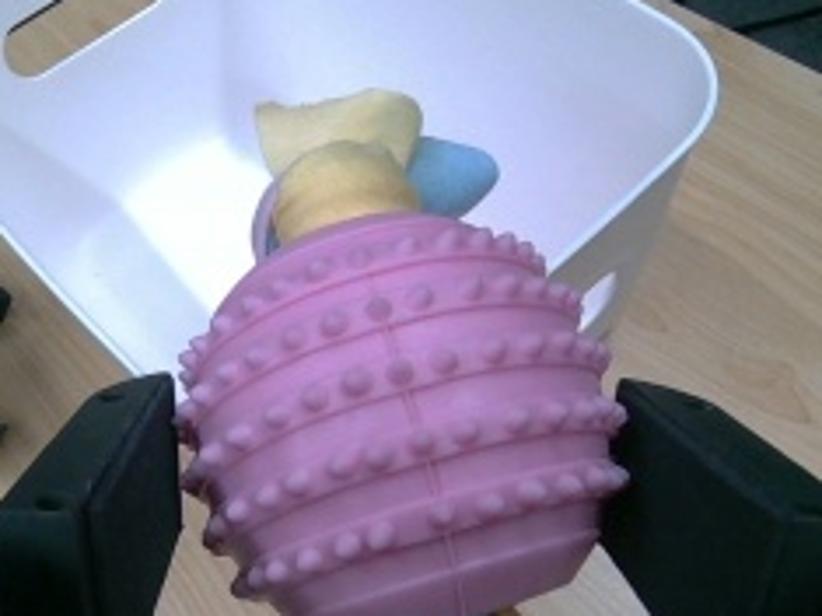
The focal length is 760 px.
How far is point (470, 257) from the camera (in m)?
0.086
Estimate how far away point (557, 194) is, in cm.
30.0
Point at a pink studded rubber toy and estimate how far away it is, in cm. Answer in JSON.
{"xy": [400, 421], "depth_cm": 7.8}
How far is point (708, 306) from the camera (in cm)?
33.9
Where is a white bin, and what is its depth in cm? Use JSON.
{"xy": [99, 152], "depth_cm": 37.6}
